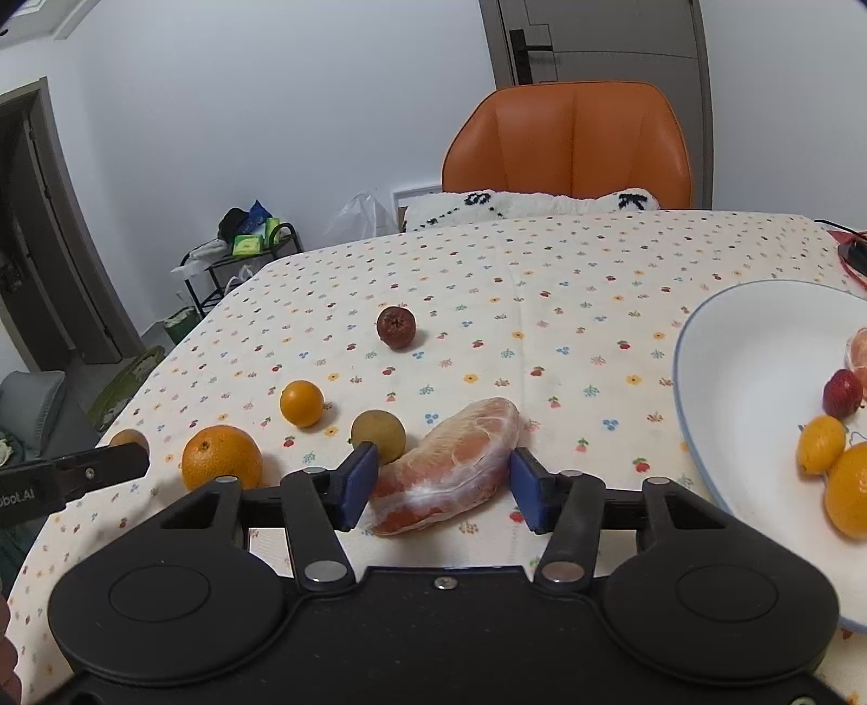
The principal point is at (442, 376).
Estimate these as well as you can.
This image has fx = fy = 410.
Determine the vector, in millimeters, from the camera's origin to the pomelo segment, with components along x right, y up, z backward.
(1, -36, -129)

